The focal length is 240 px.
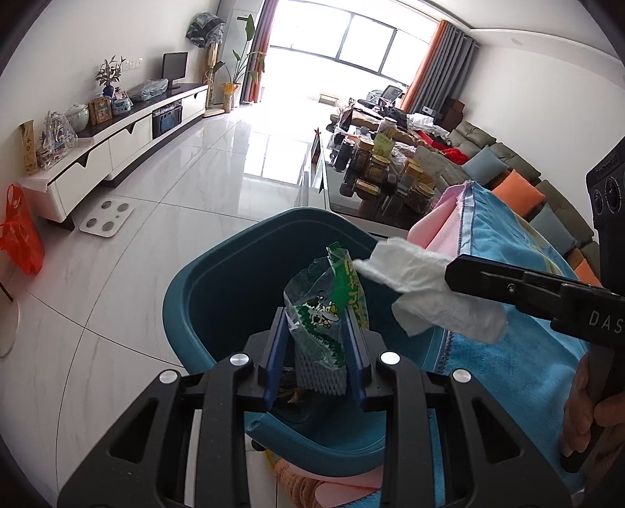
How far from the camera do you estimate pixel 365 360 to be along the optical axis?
0.247 ft

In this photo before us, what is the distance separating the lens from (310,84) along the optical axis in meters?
3.43

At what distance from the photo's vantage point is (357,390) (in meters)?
0.07

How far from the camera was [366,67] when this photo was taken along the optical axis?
3.23 m

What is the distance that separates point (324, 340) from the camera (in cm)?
11.8

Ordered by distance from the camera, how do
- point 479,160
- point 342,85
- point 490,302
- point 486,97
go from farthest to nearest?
point 342,85
point 486,97
point 479,160
point 490,302

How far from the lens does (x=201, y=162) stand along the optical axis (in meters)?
1.36

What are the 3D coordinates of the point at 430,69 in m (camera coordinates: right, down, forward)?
(1.484, -2.356, 2.160)

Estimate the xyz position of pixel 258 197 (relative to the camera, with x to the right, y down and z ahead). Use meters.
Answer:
(-0.307, -0.293, 1.254)

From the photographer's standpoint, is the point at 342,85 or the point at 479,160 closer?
the point at 479,160

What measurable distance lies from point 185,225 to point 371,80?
4.08 metres

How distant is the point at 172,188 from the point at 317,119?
226.3cm

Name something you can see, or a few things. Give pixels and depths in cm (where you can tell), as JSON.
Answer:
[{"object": "open teal plastic bin", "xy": [203, 297]}, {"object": "green printed plastic wrapper", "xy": [324, 309], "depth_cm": 12.4}]

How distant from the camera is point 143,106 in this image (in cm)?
100.7

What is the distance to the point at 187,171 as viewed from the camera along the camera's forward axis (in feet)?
4.10

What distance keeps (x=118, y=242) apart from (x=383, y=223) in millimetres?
1062

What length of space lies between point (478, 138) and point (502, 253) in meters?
2.48

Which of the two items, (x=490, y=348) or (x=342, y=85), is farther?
(x=342, y=85)
